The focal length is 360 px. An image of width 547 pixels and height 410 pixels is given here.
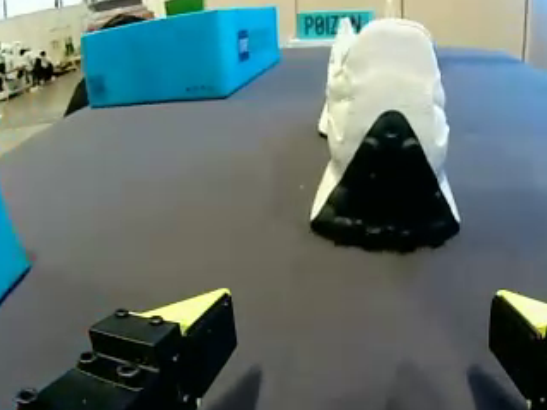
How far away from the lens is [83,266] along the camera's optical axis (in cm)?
21.6

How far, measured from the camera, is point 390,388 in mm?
125

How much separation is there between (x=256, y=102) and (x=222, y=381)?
1.437 feet

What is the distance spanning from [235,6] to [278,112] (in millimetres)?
2527

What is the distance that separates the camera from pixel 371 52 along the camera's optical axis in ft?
0.533

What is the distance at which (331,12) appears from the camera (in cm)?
172.3

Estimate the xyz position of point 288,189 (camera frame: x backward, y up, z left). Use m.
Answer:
(-0.278, 0.012, -0.012)

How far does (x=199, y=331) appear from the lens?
9.0 centimetres

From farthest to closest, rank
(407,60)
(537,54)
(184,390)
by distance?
(537,54)
(407,60)
(184,390)

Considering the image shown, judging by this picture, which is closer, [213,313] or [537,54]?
[213,313]

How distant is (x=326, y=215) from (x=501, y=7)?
2272 mm

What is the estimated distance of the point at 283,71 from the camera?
73.0 centimetres

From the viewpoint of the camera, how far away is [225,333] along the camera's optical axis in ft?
0.349

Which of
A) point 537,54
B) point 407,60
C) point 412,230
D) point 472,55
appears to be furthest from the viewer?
point 537,54

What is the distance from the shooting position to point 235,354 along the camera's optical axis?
0.152 metres

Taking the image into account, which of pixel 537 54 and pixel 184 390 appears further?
pixel 537 54

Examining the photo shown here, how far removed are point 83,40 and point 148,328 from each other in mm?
667

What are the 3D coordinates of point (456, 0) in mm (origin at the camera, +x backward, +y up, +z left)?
(-1760, 1259, -1079)

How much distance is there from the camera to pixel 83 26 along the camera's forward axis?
5.779 meters

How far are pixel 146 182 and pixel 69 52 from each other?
794.1 cm

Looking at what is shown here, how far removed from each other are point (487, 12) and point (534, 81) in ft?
5.517

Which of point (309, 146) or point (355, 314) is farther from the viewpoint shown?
point (309, 146)

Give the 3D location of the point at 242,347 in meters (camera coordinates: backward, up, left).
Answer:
(-0.155, -0.064, 0.016)
